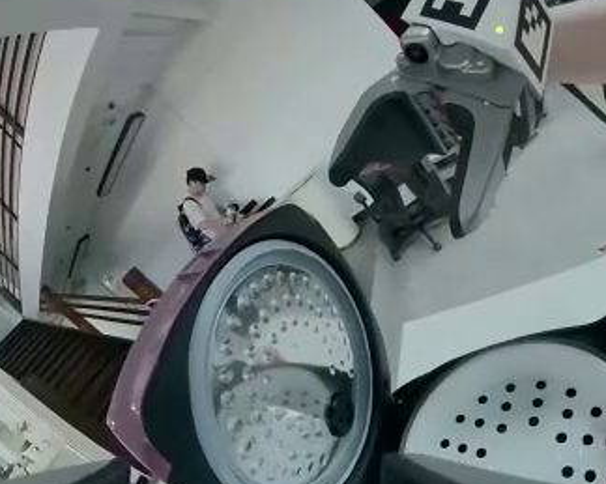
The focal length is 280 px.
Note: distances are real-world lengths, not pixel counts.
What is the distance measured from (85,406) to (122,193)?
8.911 feet

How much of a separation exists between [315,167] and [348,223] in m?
0.632

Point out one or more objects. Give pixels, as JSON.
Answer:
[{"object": "lid", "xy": [274, 385]}]

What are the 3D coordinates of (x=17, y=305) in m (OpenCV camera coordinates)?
(-4.938, 0.786, 3.349)

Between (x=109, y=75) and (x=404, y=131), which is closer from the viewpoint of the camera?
(x=404, y=131)

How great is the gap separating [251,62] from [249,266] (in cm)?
284.0

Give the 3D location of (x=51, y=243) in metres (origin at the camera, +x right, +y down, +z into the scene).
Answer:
(-2.944, -0.162, 2.616)

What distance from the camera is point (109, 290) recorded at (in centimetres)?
428.8

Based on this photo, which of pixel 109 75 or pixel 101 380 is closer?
pixel 109 75

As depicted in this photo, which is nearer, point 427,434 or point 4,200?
point 427,434

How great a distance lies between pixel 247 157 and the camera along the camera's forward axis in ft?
9.589

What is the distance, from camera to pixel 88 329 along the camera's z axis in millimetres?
3198

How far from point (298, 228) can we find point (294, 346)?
0.104m

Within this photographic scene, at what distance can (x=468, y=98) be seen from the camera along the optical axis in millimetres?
181

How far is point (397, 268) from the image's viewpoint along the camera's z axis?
239.9 cm

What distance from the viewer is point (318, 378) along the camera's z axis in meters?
0.238

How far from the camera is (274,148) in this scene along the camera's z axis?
2830mm

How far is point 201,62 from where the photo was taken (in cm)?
251.2
